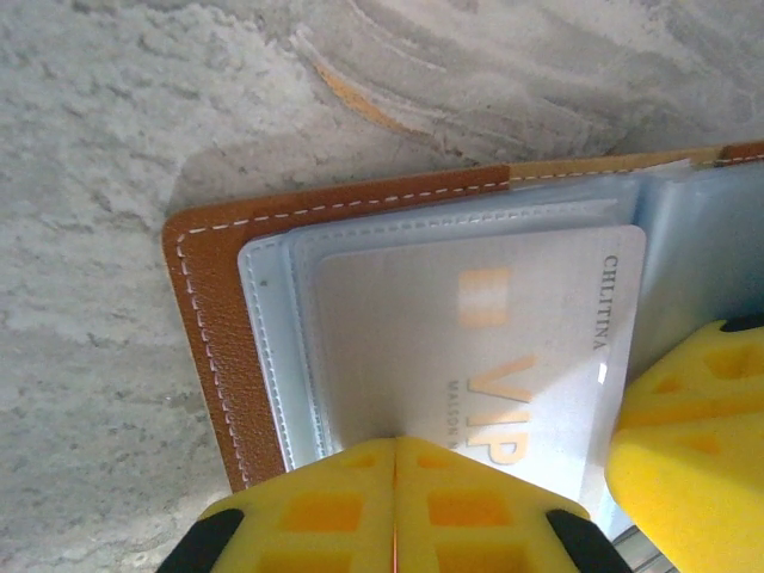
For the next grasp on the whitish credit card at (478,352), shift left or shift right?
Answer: right
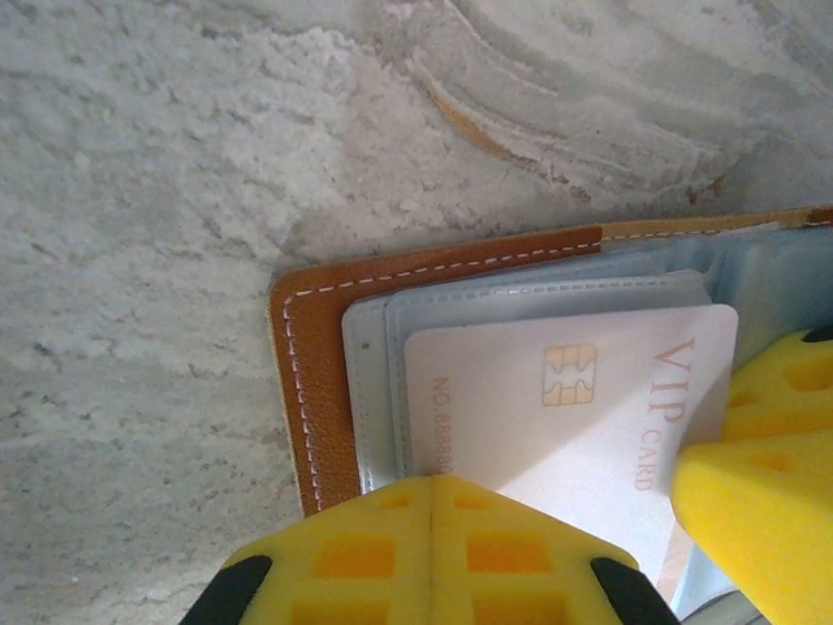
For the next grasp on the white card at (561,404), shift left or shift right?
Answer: right
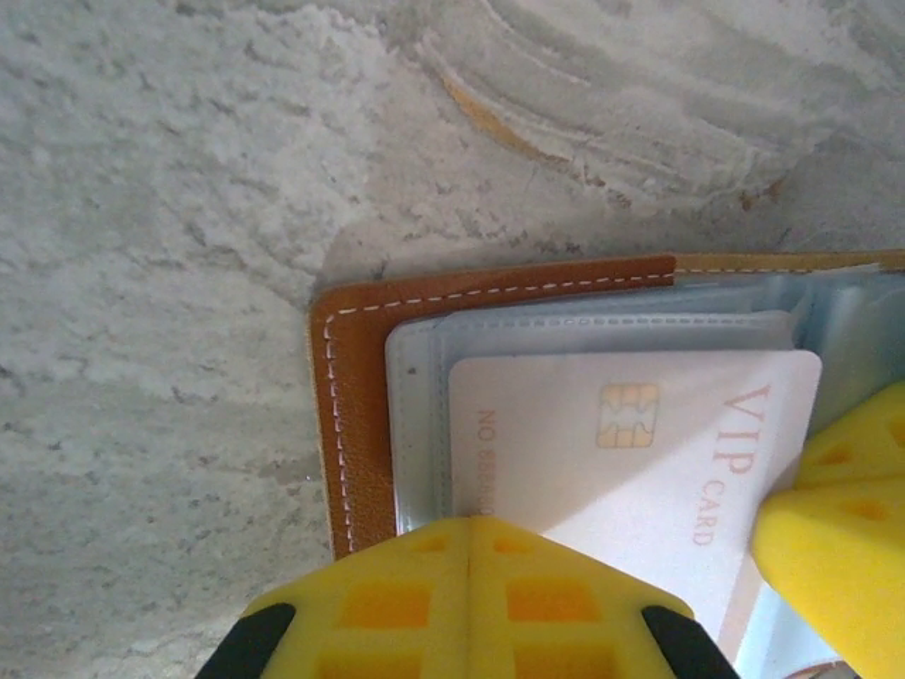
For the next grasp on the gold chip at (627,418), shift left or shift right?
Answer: right
